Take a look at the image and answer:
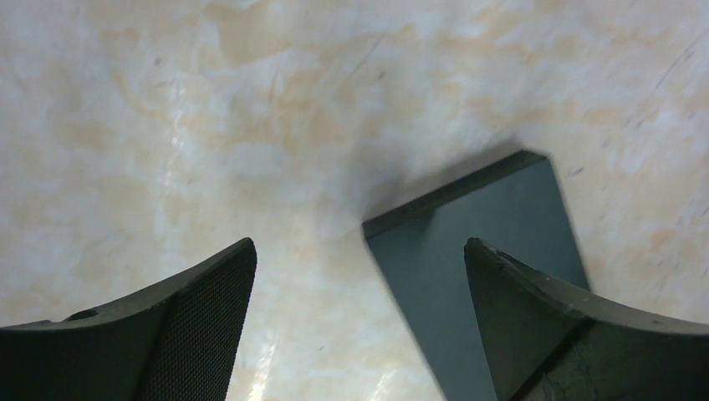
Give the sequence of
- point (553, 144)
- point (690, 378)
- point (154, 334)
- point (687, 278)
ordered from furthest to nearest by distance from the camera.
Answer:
point (687, 278) > point (553, 144) > point (154, 334) > point (690, 378)

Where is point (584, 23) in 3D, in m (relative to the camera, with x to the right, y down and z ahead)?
(0.112, -0.089, 0.179)

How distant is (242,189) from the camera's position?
19.6 cm

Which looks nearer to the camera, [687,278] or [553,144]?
[553,144]

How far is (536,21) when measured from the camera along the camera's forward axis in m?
0.18

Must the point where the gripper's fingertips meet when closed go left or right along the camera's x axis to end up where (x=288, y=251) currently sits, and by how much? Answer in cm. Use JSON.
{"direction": "left", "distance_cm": 4.2}

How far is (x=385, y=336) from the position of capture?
22.7 cm

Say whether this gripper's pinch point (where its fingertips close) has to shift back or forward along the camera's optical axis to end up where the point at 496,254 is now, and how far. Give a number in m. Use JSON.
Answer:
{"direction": "back", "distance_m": 0.028}

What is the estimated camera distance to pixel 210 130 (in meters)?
0.19

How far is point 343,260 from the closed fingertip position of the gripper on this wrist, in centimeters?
6.4

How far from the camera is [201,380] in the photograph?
9.8 cm

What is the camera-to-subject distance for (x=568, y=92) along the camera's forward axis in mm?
188

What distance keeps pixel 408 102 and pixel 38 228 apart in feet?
0.70

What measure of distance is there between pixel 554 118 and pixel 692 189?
0.319 feet

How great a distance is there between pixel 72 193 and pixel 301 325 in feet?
0.48

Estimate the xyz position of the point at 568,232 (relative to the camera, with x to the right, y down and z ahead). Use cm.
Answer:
(10.6, 1.6, 18.4)

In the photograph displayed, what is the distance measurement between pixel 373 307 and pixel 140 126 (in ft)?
0.54

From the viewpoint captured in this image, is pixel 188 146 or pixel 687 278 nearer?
pixel 188 146

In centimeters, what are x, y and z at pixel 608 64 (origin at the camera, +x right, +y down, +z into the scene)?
(12.8, -7.0, 18.5)

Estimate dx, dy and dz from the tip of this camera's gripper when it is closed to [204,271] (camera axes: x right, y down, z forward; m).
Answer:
(-0.045, 0.001, -0.044)

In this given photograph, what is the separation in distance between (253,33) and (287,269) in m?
0.13

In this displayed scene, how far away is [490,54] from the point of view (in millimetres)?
181

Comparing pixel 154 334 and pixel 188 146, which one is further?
pixel 188 146

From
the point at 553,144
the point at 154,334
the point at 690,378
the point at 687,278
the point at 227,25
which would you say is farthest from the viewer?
the point at 687,278

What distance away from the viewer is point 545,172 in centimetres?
17.4

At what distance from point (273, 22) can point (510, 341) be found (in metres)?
0.17

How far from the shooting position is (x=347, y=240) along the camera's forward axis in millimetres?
207
